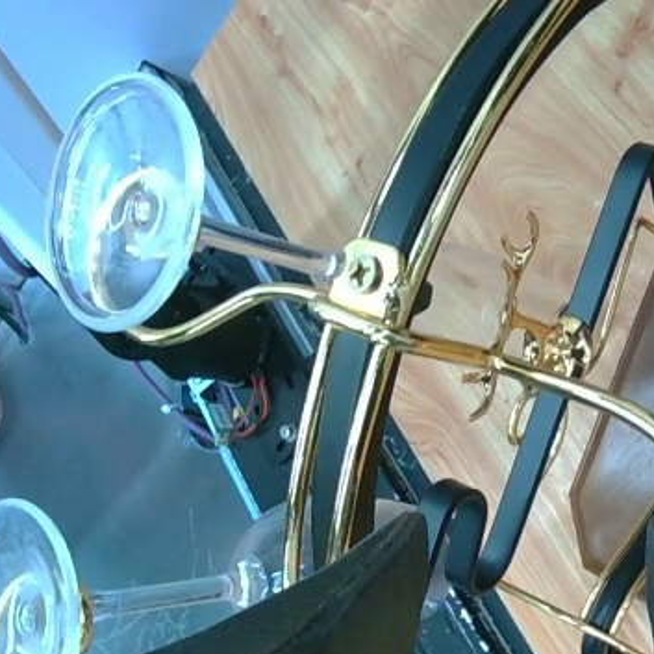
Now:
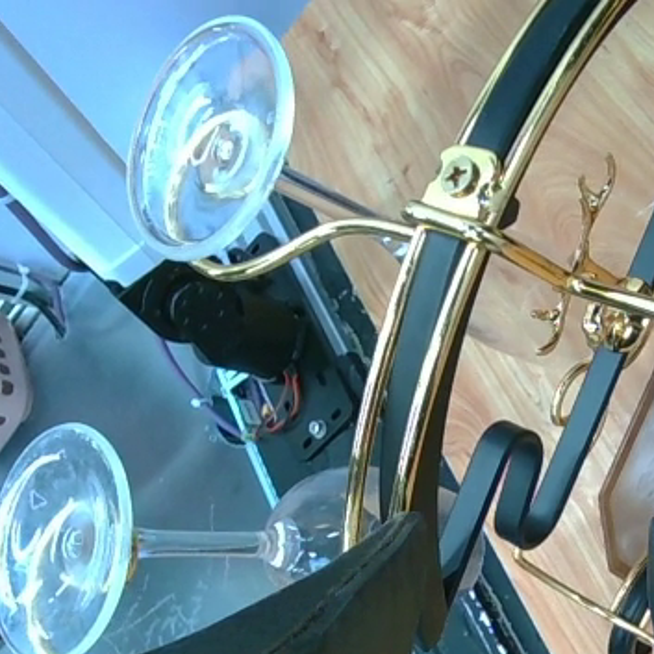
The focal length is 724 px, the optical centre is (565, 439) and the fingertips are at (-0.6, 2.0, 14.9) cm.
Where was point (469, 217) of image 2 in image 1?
[376, 318]
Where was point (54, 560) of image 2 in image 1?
[10, 633]
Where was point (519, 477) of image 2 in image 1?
[465, 531]
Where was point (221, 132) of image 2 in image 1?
[135, 193]
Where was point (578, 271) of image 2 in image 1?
[500, 344]
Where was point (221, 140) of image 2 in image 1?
[137, 201]
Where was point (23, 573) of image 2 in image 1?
out of view
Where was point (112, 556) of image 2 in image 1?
[64, 626]
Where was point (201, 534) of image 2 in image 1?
[157, 588]
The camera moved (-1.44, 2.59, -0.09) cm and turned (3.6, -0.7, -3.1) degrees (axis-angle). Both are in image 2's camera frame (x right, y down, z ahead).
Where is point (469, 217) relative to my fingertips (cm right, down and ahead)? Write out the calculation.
In image 1: (376, 318)
Lens distortion: small
Without the rotation = (376, 318) rotated by (-3.6, 0.7, 3.1) degrees = (393, 355)
Disparity in y = 355 - 217 = 138 px
Pixels from centre = 355 - 439 = -84 px
Depth = (focal length * move down - pixels from centre * move ahead) / disparity = (724 * 2.59 - (-84) * (-0.09)) / 138 = (1875.16 - 7.56) / 138 = 1867.6 / 138 = 13.5 cm
Right of the camera = (x - centre x) * depth / focal length = (469 - 565) * 13.5 / 724 = -1.8 cm
Down from the camera = (y - centre y) * depth / focal length = (217 - 439) * 13.5 / 724 = -4.1 cm
Offset = (right, down, depth) - fingertips = (-1.8, -4.1, 13.5) - (-0.6, 2.0, 14.9) = (-1.2, -6.1, -1.4) cm
If I closed now, would that point be between the fingertips? no
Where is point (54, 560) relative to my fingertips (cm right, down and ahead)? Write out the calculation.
In image 1: (10, 633)
Lens distortion: small
Without the rotation = (10, 633) rotated by (-3.6, 0.7, 3.1) degrees = (3, 650)
Disparity in y = 650 - 560 = 90 px
Pixels from centre = 650 - 439 = 211 px
Depth = (focal length * move down - pixels from centre * move ahead) / disparity = (724 * 2.59 - 211 * (-0.09)) / 90 = (1875.16 - (-18.99)) / 90 = 1894.15 / 90 = 21.0 cm
Right of the camera: about -15.0 cm
Down from the camera: about 3.6 cm
Offset = (right, down, depth) - fingertips = (-15.0, 3.6, 21.0) - (-0.6, 2.0, 14.9) = (-14.4, 1.6, 6.1) cm
If I closed now, would that point be between the fingertips? no
